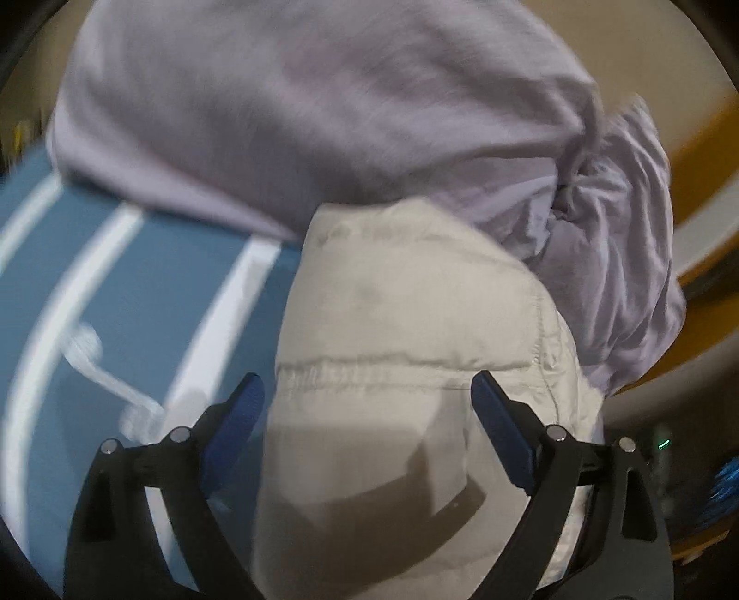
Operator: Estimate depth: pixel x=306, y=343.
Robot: Approximately 11.8 centimeters.
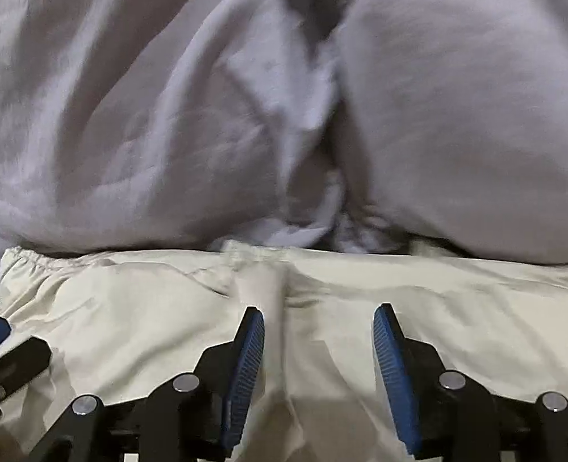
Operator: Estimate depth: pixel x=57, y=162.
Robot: Approximately 23.0 centimeters.
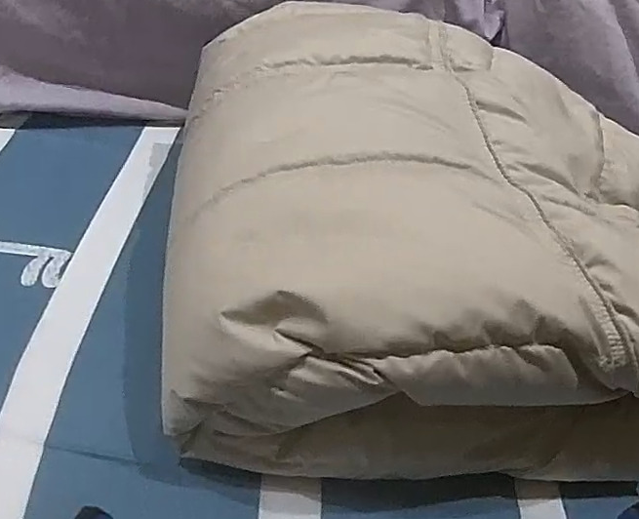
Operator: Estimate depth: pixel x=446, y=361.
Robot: Approximately 20.9 centimeters.
